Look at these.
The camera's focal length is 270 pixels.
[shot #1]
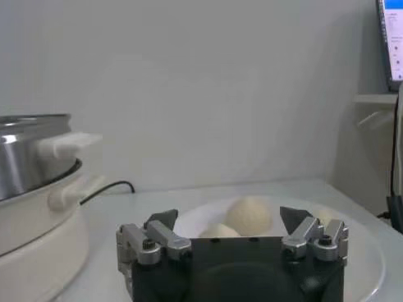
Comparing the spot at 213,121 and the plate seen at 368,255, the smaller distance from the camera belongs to the plate seen at 368,255.
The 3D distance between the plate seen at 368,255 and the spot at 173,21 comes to 586 millimeters.
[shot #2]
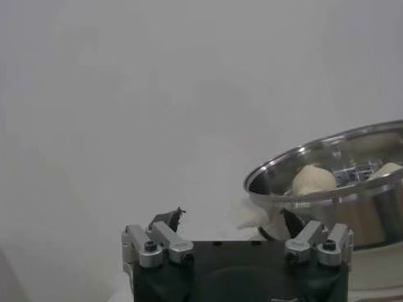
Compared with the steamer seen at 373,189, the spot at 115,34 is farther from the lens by 377 millimeters.
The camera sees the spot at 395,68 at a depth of 702 millimeters.
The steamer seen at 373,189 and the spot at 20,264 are 810 millimeters apart.
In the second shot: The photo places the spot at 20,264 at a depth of 705 millimeters.
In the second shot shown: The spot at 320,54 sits 687 millimeters from the camera.
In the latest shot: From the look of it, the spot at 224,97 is 688 millimeters from the camera.
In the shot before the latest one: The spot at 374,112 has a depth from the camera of 627 millimeters.
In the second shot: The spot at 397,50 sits 698 millimeters from the camera.
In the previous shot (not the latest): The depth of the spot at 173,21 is 617 millimeters.
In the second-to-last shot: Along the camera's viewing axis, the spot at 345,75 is 678 millimeters out.
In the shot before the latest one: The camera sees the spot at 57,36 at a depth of 608 millimeters.
